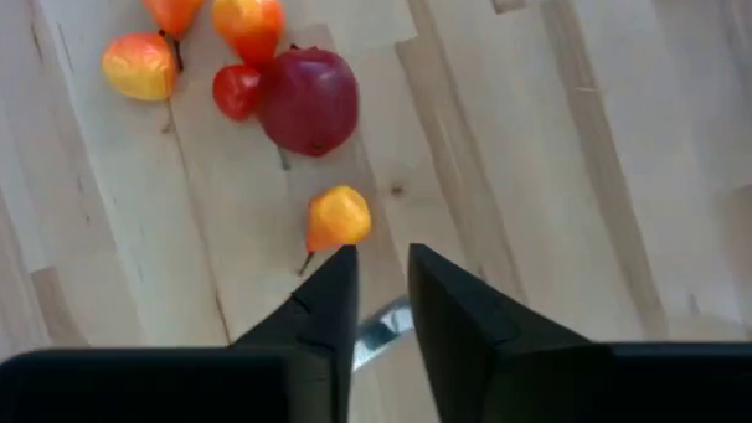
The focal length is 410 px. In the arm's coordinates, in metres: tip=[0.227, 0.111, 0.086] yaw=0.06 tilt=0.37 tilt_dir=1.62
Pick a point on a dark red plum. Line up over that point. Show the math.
Dark red plum: pixel (309, 98)
Spot straight below the gripper: (372, 237)
Offset right in the picture ≈ -0.028 m
Offset up in the picture ≈ 0.060 m
Picture right, in the arm's axes = (cos(yaw), sin(yaw)) = (cos(0.06), sin(0.06)) = (0.998, 0.060)
Picture up, in the arm's axes = (-sin(yaw), cos(yaw)) = (-0.060, 0.998)
Move = offset right × picture right + offset up × picture up = -0.028 × (0.998, 0.060) + 0.060 × (-0.060, 0.998) = (-0.032, 0.058) m
Goal = tip + move = (0.227, 0.111) + (-0.032, 0.058) = (0.195, 0.169) m
Distance to move = √((-0.032)² + 0.058²) = 0.066 m
Lined up to begin with (within 0.02 m)? 0.066 ≥ 0.02, so no
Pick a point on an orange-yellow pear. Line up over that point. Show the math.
Orange-yellow pear: pixel (335, 218)
Spot straight below the gripper: (372, 237)
Offset right in the picture ≈ -0.018 m
Offset up in the picture ≈ 0.010 m
Picture right, in the arm's axes = (cos(yaw), sin(yaw)) = (cos(0.06), sin(0.06)) = (0.998, 0.060)
Picture up, in the arm's axes = (-sin(yaw), cos(yaw)) = (-0.060, 0.998)
Move = offset right × picture right + offset up × picture up = -0.018 × (0.998, 0.060) + 0.010 × (-0.060, 0.998) = (-0.019, 0.009) m
Goal = tip + move = (0.227, 0.111) + (-0.019, 0.009) = (0.208, 0.120) m
Distance to move = √((-0.019)² + 0.009²) = 0.021 m
Lined up to begin with (within 0.02 m)? 0.021 ≥ 0.02, so no
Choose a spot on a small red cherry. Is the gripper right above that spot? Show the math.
Small red cherry: pixel (236, 88)
Spot straight below the gripper: (372, 237)
Offset right in the picture ≈ -0.064 m
Offset up in the picture ≈ 0.069 m
Picture right, in the arm's axes = (cos(yaw), sin(yaw)) = (cos(0.06), sin(0.06)) = (0.998, 0.060)
Picture up, in the arm's axes = (-sin(yaw), cos(yaw)) = (-0.060, 0.998)
Move = offset right × picture right + offset up × picture up = -0.064 × (0.998, 0.060) + 0.069 × (-0.060, 0.998) = (-0.068, 0.065) m
Goal = tip + move = (0.227, 0.111) + (-0.068, 0.065) = (0.159, 0.176) m
Distance to move = √((-0.068)² + 0.065²) = 0.094 m
Lined up (within 0.02 m)? 0.094 ≥ 0.02, so no
